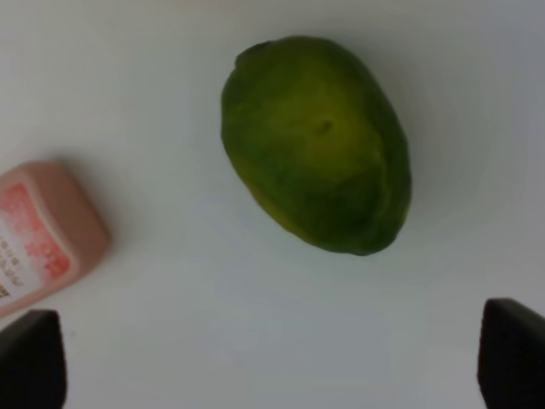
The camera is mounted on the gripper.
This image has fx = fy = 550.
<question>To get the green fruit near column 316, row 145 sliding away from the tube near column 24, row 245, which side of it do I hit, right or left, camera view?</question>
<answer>left</answer>
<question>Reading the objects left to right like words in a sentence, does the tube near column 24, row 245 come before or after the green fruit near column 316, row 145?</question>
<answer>before</answer>
